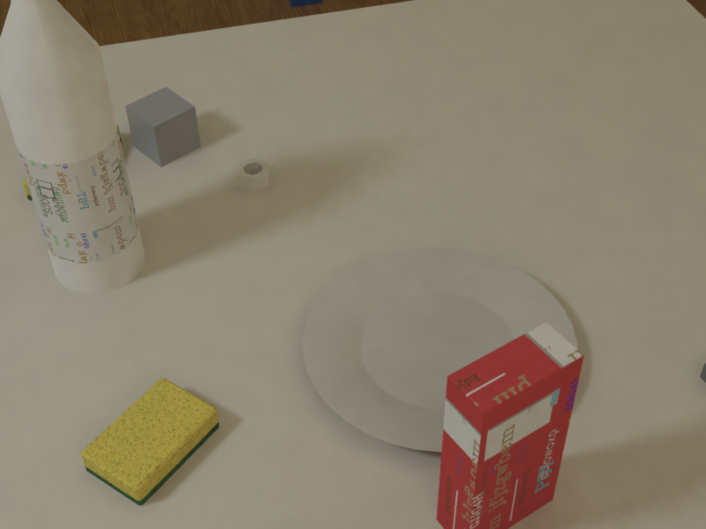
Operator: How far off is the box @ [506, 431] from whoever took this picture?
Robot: The box @ [506, 431] sits about 662 millimeters away.
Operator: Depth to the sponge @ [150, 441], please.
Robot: Somewhere near 796 millimeters.
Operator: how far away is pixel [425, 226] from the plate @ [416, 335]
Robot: 156 millimeters or so.
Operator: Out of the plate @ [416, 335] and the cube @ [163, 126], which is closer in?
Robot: Should be the plate.
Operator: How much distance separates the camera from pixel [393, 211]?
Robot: Somewhere near 1036 millimeters.
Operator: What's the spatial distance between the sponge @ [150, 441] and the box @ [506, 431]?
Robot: It comes to 298 millimeters.
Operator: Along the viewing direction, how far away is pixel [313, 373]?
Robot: The depth is 858 millimeters.
